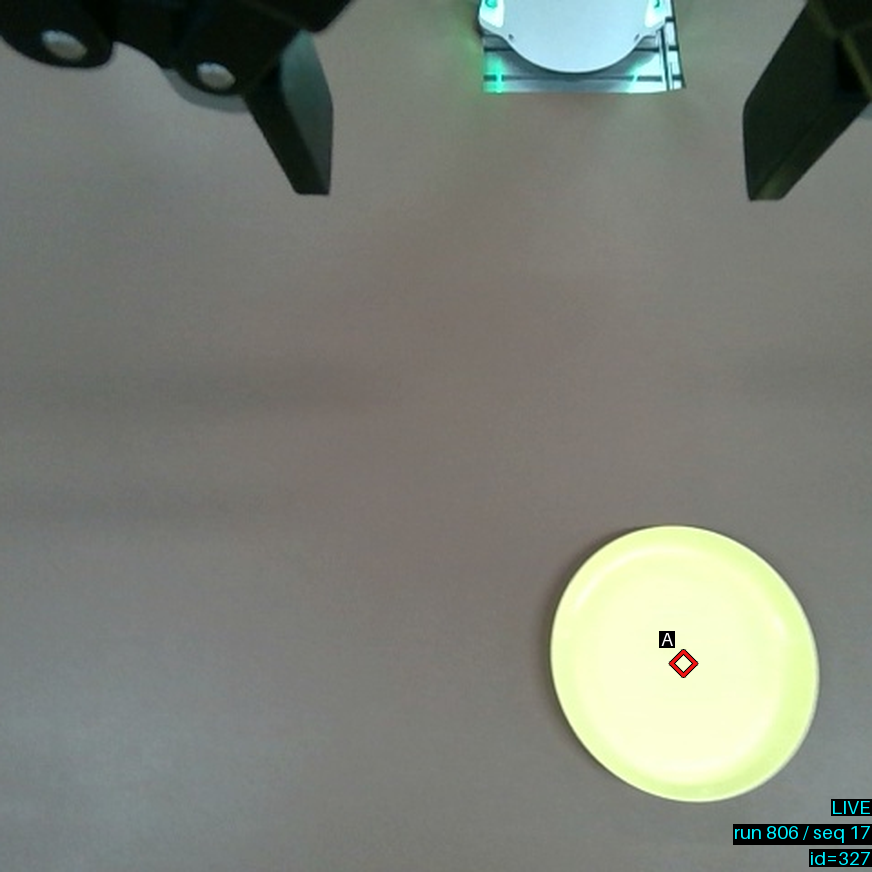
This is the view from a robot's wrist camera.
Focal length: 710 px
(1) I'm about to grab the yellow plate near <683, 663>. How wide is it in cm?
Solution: 18.8
